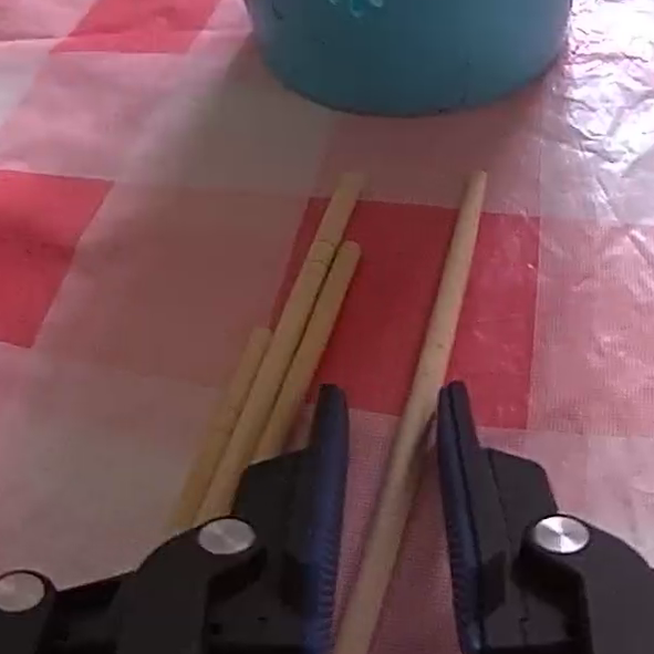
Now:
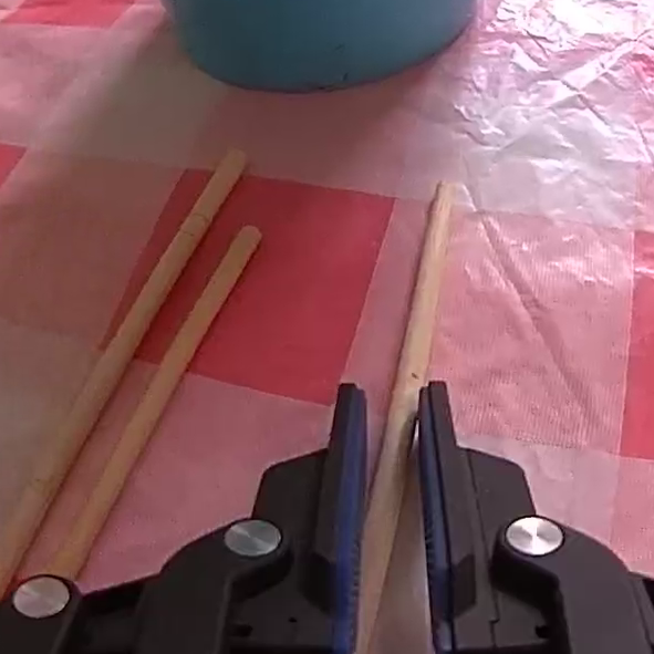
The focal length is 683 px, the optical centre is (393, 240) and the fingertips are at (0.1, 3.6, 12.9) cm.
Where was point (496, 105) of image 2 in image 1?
[613, 124]
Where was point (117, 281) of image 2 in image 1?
[254, 321]
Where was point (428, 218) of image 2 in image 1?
[578, 236]
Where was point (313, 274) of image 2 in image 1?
[475, 300]
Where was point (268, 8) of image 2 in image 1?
[393, 27]
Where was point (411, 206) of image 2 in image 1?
[557, 225]
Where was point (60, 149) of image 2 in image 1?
[155, 182]
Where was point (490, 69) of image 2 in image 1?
[597, 89]
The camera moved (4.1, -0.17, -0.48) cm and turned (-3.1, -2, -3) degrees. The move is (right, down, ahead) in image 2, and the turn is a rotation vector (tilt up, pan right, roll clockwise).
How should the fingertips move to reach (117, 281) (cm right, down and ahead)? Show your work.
Same point in image 1: (254, 321)
Lens distortion: too large to triangulate
Depth ≈ 15.4 cm
Right of the camera ≈ -6.6 cm
Down from the camera ≈ 1.0 cm
From the fingertips = (right, down, depth) - fingertips = (-6.6, 1.0, 15.4) - (0.1, 3.6, 12.9) = (-6.7, -2.6, 2.5) cm
If I closed now, would that point be between the fingertips? no
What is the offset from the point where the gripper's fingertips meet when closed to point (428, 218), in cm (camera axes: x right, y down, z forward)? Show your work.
Same point in image 1: (578, 236)
Lens distortion: small
Without the rotation = (578, 236) rotated by (3.1, 2, 3) degrees = (605, 209)
Shift in x = 605 - 428 = 177 px
Pixels from centre = 605 - 393 = 212 px
Depth = (focal length × move right - pixels from centre × move ahead) / shift = (683 × 4.1 - 212 × (-0.48)) / 177 = (2800.3 - (-101.76)) / 177 = 2902.06 / 177 = 16.4 cm
Right of the camera = (x - centre x) × depth / focal length = (428 - 393) × 16.4 / 683 = 0.8 cm
Down from the camera = (y - centre y) × depth / focal length = (218 - 240) × 16.4 / 683 = -0.5 cm
From the fingertips = (right, down, depth) - fingertips = (0.8, -0.5, 16.4) - (0.1, 3.6, 12.9) = (0.7, -4.1, 3.5) cm
If I closed now, would that point be between the fingertips? no
